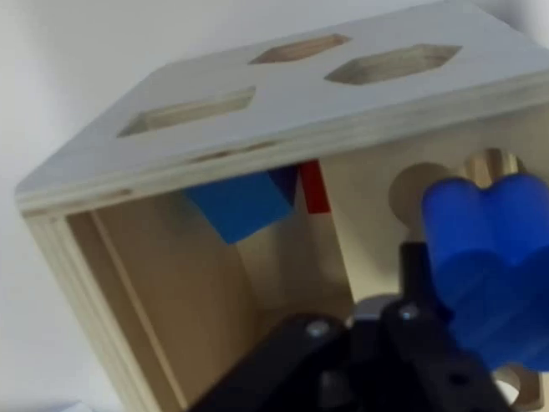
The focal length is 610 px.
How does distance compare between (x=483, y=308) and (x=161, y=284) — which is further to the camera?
(x=161, y=284)

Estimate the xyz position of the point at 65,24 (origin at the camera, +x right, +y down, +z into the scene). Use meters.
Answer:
(-0.089, -0.079, 0.289)

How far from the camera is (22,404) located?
379mm

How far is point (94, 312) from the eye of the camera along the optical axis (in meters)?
0.173

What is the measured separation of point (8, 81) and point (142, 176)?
17.4cm

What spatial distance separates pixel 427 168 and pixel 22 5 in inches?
8.15

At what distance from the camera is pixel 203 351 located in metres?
0.235

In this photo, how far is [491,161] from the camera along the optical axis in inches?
6.60

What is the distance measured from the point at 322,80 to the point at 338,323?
0.092m

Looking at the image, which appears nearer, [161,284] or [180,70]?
[161,284]

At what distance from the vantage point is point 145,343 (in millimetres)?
193

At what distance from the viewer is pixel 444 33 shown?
0.671 ft

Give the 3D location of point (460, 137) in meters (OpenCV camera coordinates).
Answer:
(0.050, -0.019, 0.160)

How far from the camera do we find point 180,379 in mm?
207

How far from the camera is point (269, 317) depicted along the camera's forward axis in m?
0.319

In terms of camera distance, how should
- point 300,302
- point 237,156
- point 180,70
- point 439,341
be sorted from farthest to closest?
point 300,302 > point 180,70 > point 237,156 > point 439,341

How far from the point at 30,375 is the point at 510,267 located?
314 mm

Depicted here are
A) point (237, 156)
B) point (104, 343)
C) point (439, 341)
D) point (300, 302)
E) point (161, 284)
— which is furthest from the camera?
point (300, 302)

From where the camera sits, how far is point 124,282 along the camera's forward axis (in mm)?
189

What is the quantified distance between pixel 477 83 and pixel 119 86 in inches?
7.68

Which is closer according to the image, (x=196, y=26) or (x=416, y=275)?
(x=416, y=275)

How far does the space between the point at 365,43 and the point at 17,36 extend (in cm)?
16.1

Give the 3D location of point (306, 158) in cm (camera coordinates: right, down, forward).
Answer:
(0.8, -1.2, 15.7)
